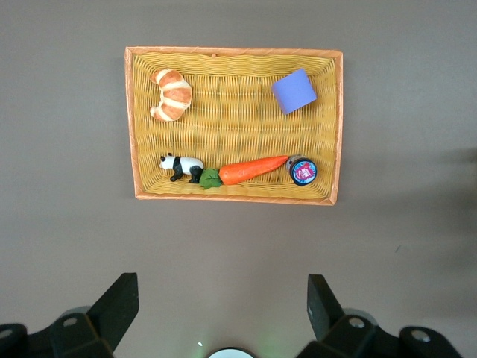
With the camera looking straight north, which compass direction, east or west, leads from the croissant toward the block at column 294, row 92?
east
Which would survive longer if the image were gradually cropped from the right: the block at column 294, row 92 or the croissant?
the croissant
With pixel rows counted downward from the top edge, which has the smaller row number, the block at column 294, row 92 or the carrot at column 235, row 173?
the block
If a list named the yellow basket at column 234, row 122 as the bulky one and the block at column 294, row 92 as the compact one, would the list contain an error?
no
A scan reads the image's pixels row by row starting from the top. Which does it reach first, the block at column 294, row 92 or the carrot?
the block
